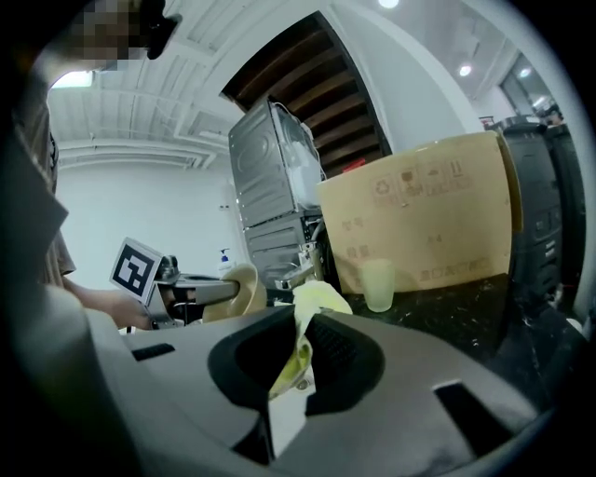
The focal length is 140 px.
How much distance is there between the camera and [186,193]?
71.55 inches

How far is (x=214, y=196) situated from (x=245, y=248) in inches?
43.54

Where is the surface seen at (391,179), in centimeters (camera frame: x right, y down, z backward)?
(20.8, -12.7, -27.0)

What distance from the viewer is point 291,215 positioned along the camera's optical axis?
2.423 ft

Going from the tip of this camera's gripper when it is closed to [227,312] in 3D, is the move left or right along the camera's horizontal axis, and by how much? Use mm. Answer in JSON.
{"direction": "left", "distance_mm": 113}

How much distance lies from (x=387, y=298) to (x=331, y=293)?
0.22 m

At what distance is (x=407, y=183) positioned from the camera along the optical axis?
0.26m

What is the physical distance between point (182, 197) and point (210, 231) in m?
0.71

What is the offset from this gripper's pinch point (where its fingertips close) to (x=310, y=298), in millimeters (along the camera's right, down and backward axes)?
(16, -1, -3)

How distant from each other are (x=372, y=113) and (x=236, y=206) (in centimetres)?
258.8

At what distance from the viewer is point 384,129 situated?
4.397 ft

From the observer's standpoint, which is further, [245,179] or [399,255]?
[245,179]

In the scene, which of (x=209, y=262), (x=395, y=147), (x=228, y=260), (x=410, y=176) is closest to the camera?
(x=410, y=176)

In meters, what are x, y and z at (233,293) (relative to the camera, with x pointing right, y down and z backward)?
(-0.109, 0.095, -0.211)

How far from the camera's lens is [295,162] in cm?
78.5

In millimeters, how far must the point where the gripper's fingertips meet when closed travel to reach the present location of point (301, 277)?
194

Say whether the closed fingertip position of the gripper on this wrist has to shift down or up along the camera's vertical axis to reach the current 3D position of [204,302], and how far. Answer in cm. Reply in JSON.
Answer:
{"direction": "down", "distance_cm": 4.6}

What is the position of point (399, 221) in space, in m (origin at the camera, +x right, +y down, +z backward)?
(0.231, -0.033, -0.284)

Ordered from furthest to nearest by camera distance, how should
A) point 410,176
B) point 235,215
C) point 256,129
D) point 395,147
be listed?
point 235,215
point 395,147
point 256,129
point 410,176

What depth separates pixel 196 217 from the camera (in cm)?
192.2

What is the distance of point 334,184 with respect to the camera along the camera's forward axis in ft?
1.12

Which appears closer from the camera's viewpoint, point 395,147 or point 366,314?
point 366,314

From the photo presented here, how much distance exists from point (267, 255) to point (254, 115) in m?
0.95

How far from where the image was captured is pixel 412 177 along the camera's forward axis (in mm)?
246

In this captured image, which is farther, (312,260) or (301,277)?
(312,260)

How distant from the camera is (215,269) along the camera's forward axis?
2029 mm

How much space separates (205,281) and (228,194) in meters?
2.69
